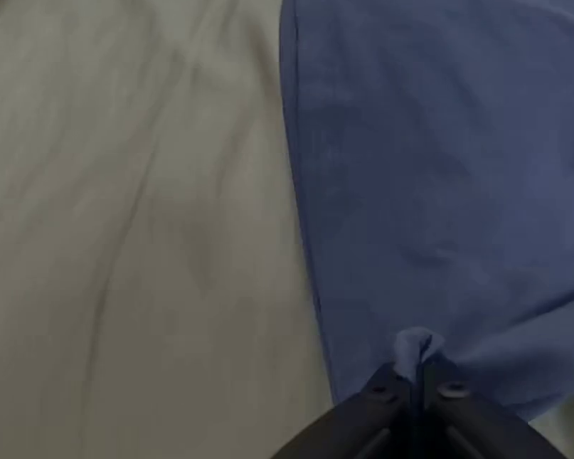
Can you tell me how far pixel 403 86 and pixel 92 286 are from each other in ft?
0.627

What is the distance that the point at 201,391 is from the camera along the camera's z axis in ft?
0.511

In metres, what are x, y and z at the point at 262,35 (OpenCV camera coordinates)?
(-0.022, -0.126, 0.250)

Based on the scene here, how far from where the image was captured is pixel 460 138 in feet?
0.600

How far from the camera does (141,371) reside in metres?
0.165

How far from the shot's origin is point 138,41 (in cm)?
27.7

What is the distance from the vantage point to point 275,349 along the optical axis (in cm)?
15.8

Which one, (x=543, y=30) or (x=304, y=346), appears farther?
(x=543, y=30)

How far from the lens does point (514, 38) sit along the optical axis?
0.674ft

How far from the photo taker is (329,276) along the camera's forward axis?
0.166m

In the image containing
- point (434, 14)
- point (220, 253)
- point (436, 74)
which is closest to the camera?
point (220, 253)

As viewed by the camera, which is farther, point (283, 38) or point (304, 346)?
point (283, 38)

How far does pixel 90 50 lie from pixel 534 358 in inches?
13.91

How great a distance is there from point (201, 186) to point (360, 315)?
0.100 meters

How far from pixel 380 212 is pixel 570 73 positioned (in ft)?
0.499

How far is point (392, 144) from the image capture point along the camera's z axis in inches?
7.47

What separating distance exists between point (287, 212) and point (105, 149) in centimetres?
12.4

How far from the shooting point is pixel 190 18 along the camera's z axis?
27.8 centimetres

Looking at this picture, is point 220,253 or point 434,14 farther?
point 434,14

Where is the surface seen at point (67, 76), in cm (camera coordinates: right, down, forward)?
(-17.6, -10.9, 27.7)

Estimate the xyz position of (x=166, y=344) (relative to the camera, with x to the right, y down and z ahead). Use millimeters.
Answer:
(-53, 48, 168)

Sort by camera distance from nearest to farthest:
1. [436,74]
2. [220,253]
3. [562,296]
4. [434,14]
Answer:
[562,296] → [220,253] → [436,74] → [434,14]

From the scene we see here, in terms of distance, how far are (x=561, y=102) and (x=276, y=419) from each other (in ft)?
0.708
